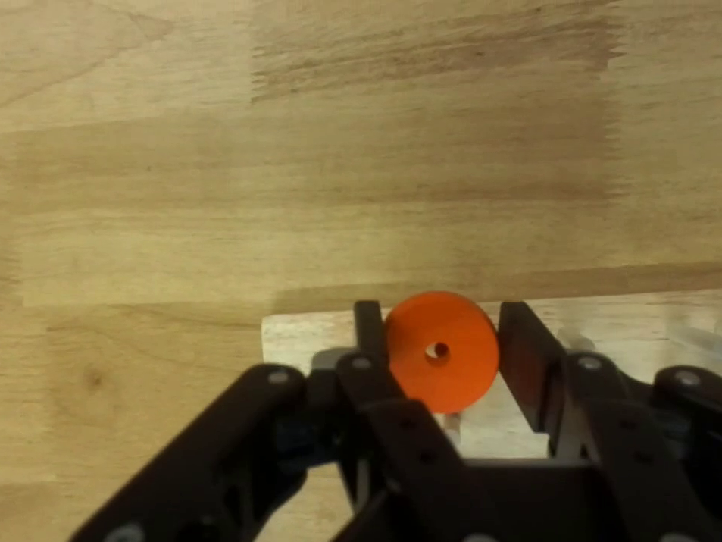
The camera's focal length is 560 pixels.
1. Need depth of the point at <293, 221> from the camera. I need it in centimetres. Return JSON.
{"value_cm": 21.7}
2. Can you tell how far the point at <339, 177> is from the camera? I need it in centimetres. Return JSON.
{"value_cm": 21.4}
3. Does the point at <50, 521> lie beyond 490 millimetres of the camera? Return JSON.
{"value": false}
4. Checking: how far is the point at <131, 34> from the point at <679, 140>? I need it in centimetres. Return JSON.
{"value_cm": 21.4}
